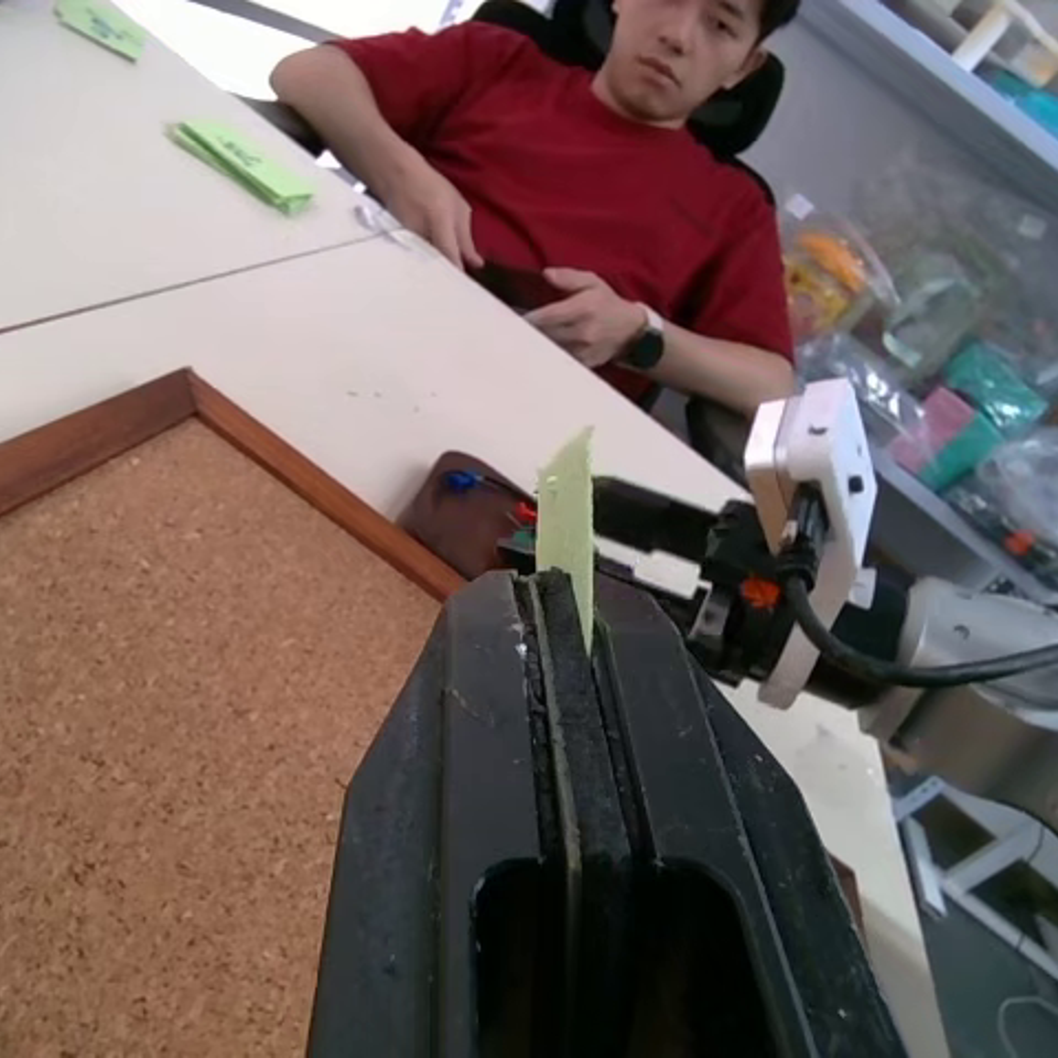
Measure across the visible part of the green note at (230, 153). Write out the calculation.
Physical size ≈ 8.6 cm
Edge pixels: (183, 123), (307, 203)
Apparent size = sqrt((307 - 183)^2 + (203 - 123)^2) = 148 px
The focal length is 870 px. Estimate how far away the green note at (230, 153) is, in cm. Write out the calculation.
Distance = focal length * physical size / apparent size = 870 * 8.6 / 148 = 50.6 cm
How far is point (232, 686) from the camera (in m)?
0.219
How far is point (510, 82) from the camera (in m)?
0.928
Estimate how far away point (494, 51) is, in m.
0.924
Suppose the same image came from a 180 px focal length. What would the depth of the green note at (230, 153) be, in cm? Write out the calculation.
Distance = focal length * physical size / apparent size = 180 * 8.6 / 148 = 10.5 cm
